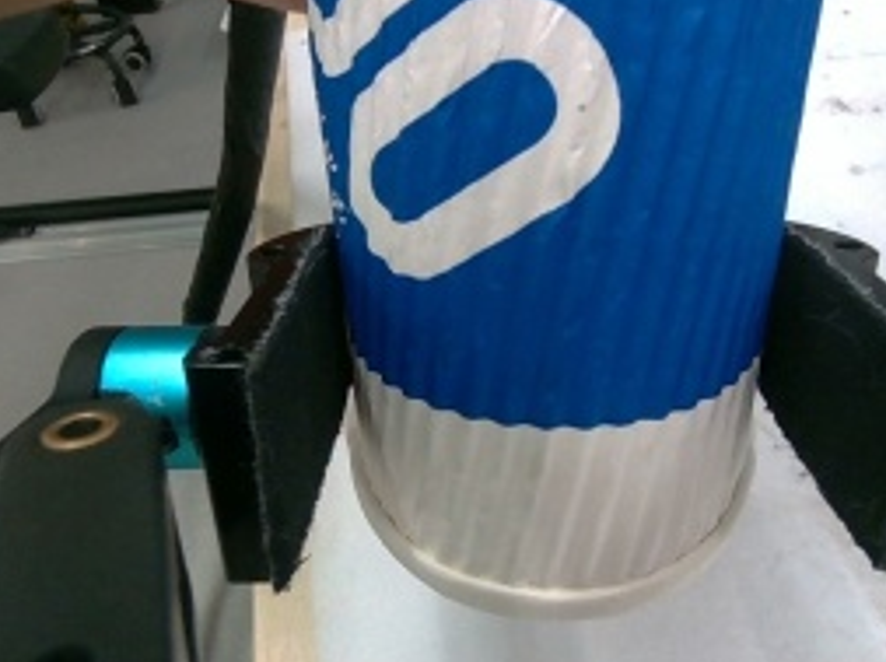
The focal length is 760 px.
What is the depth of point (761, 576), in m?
0.200
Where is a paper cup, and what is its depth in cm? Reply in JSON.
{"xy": [562, 43], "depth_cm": 7.2}
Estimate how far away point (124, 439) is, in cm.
6.6
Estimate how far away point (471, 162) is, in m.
0.078
